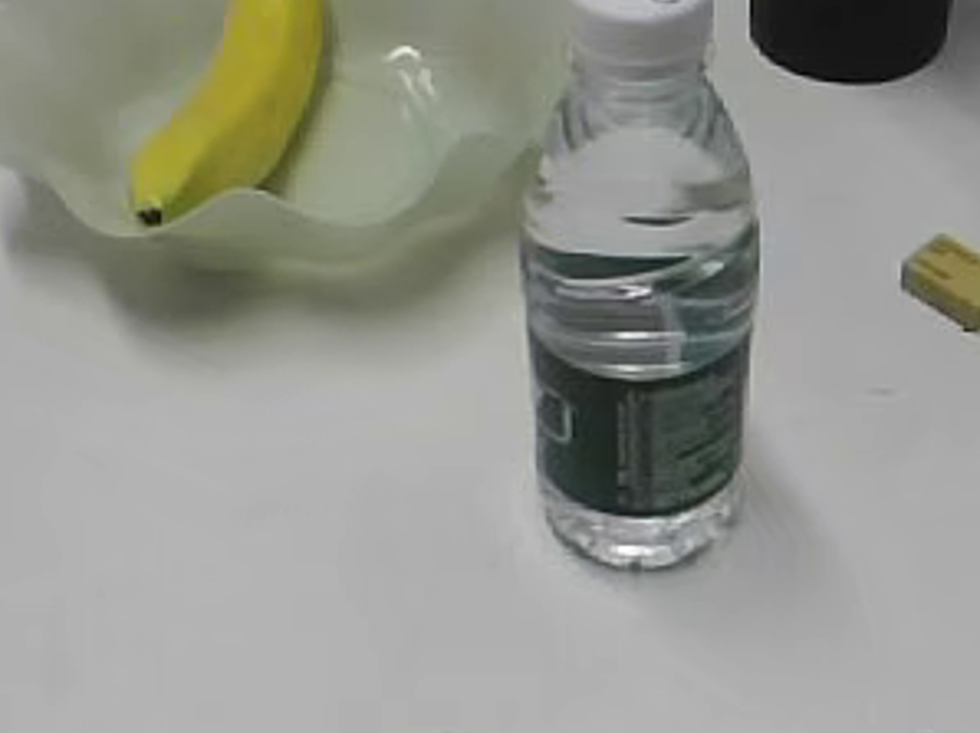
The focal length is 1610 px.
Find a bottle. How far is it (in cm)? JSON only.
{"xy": [639, 294], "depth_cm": 37.6}
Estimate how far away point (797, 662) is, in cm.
43.0
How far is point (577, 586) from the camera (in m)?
0.45
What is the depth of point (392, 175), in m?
0.57
